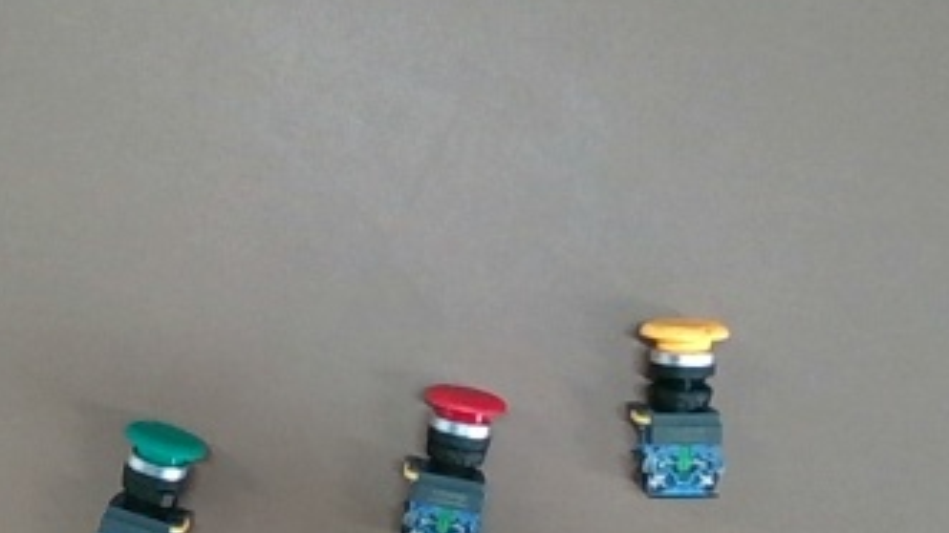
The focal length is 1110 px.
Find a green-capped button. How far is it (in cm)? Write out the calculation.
Location: (170, 448)
Opposite edges: (126, 432), (202, 457)
Apparent span = √((202 − 126)² + (457 − 432)²) = 80 px
Actual span ≈ 3.8 cm
Depth = focal length × actual span / apparent span = 1110 × 3.8 / 80 = 52.7 cm
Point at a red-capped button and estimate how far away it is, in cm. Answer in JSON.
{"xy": [463, 405], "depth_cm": 50.8}
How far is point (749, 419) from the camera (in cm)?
52.9
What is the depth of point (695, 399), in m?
0.505
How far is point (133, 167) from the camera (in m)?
0.523
